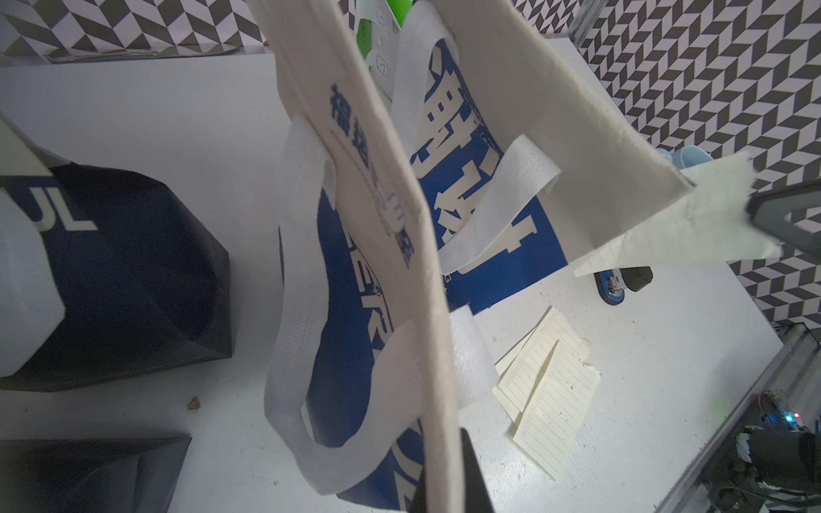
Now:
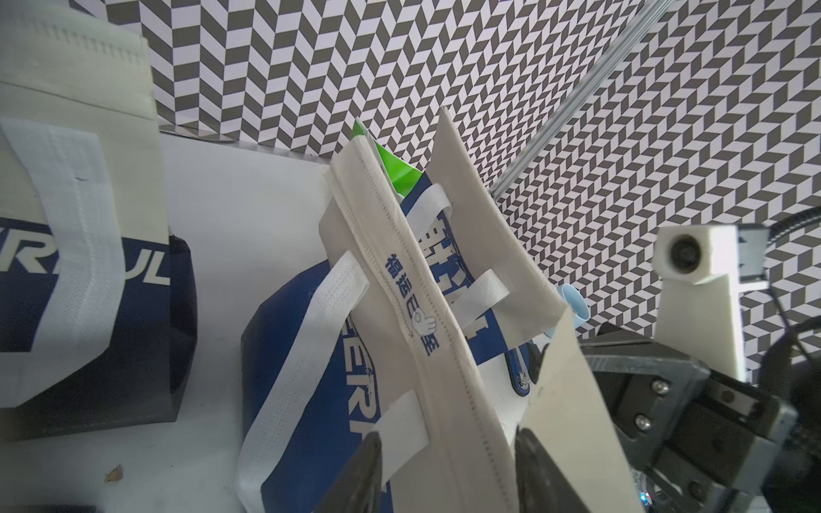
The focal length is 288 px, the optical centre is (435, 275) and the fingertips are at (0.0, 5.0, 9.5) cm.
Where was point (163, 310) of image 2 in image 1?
[112, 260]
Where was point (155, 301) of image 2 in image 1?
[94, 251]
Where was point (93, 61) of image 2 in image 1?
out of view
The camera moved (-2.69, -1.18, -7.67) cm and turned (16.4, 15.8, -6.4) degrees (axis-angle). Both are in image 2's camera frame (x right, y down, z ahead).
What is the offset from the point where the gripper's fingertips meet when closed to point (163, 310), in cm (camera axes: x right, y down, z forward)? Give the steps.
Match in image 1: (112, 260)
Lens distortion: small
With the camera's turn undone = (112, 260) rotated by (-16.4, -15.8, 6.4) degrees = (-160, 296)
Disparity in x = -160 - 163 = -323 px
Pixels from centre = -160 - 435 = -595 px
Depth = (focal length * move right - pixels from centre * move ahead) / disparity = (288 * (-2.69) - (-595) * (-7.67)) / (-323) = (-774.72 - 4563.65) / (-323) = -5338.37 / (-323) = 16.5 cm
Right of the camera: about -15.7 cm
Down from the camera: about 1.9 cm
From the fingertips = (right, down, depth) - fingertips = (-15.7, 1.9, 16.5) - (0.0, 5.0, 9.5) = (-15.7, -3.1, 7.0) cm
Is that point where the fingertips would close? no
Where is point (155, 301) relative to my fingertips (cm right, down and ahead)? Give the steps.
Match in image 1: (94, 251)
Lens distortion: small
With the camera's turn undone = (94, 251) rotated by (-16.4, -15.8, 6.4) degrees = (-192, 279)
Disparity in x = -192 - 155 = -347 px
Pixels from centre = -192 - 435 = -627 px
Depth = (focal length * move right - pixels from centre * move ahead) / disparity = (288 * (-2.69) - (-627) * (-7.67)) / (-347) = (-774.72 - 4809.09) / (-347) = -5583.81 / (-347) = 16.1 cm
Right of the camera: about -15.8 cm
Down from the camera: about 1.3 cm
From the fingertips = (right, down, depth) - fingertips = (-15.8, 1.3, 16.1) - (0.0, 5.0, 9.5) = (-15.8, -3.7, 6.6) cm
Is that point where the fingertips would close? no
